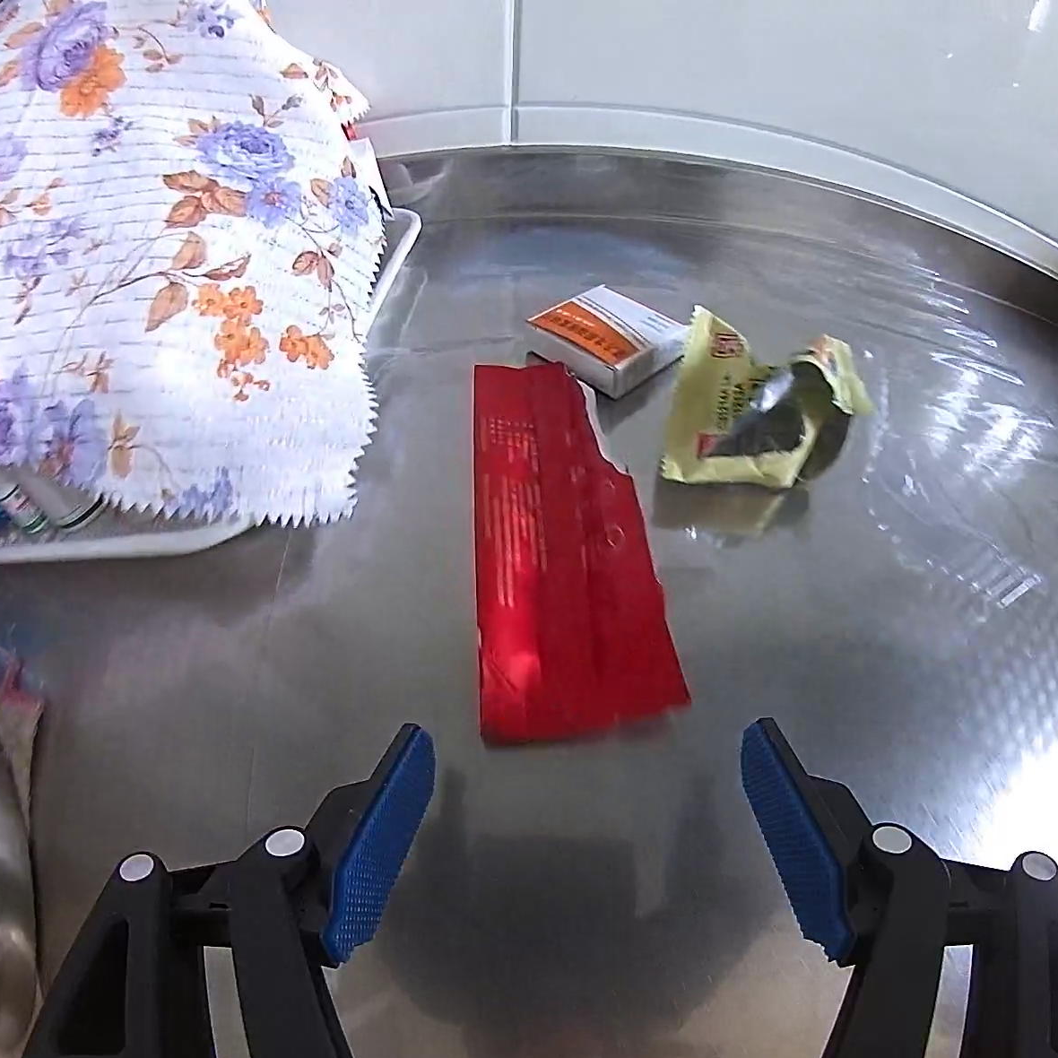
Judging by the image, how wide do you think the flat red wrapper at (569, 557) is?
[A] 2.3 cm [B] 5.1 cm
B
depth from camera for the flat red wrapper at (569, 557)
[A] 15.7 cm [B] 9.6 cm
A
In this picture, how far from the camera is the steel counter at (950, 628)?
[A] 73.6 cm [B] 35.1 cm [C] 16.7 cm
C
The crumpled yellow wrapper at (758, 404) to the flat red wrapper at (569, 557), how far?
[A] 16.4 cm [B] 7.8 cm [C] 72.0 cm [D] 34.3 cm
B
